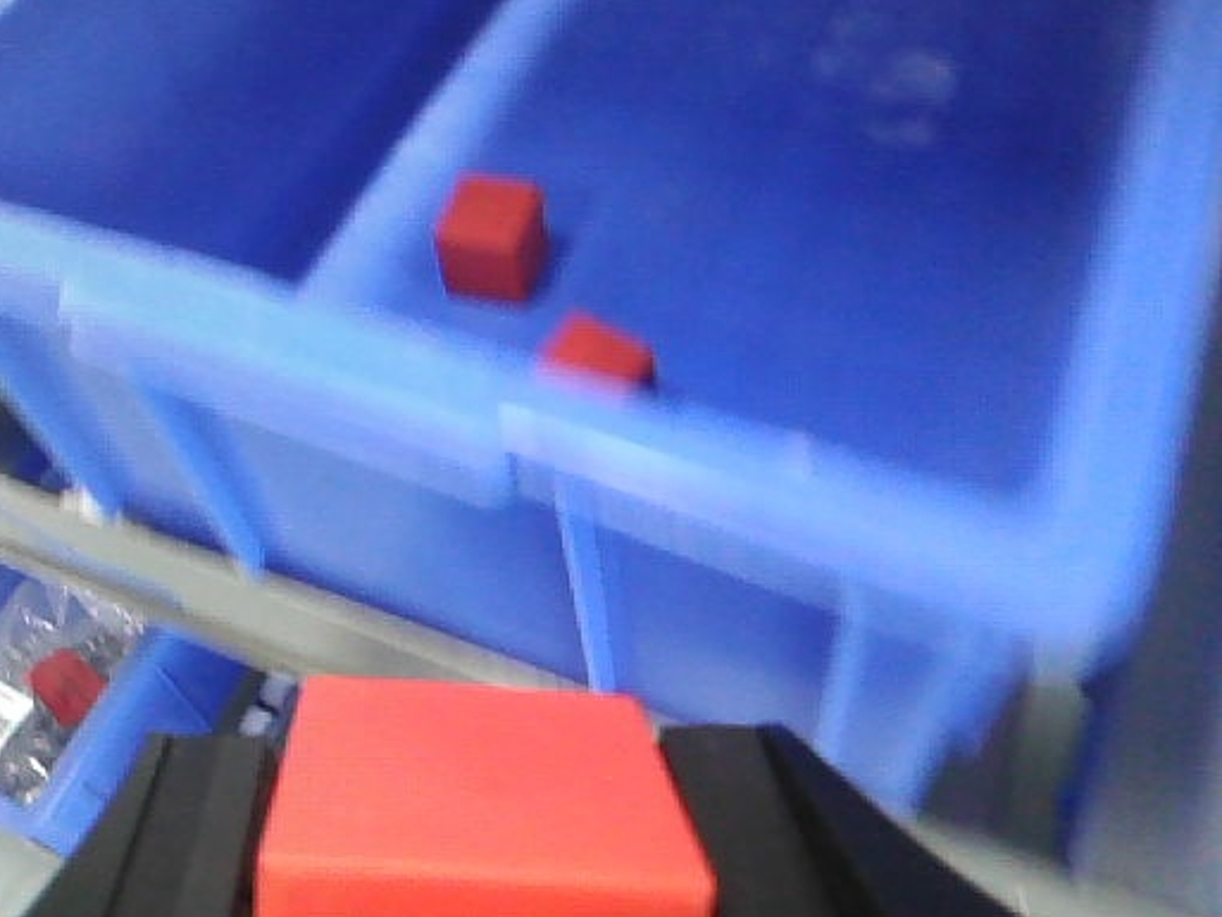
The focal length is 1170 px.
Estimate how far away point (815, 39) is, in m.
0.555
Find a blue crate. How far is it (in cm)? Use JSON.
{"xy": [896, 201], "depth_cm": 49.0}
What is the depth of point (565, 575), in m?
0.310
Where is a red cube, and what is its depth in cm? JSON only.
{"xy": [494, 244], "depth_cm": 46.5}
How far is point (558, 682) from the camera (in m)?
0.387
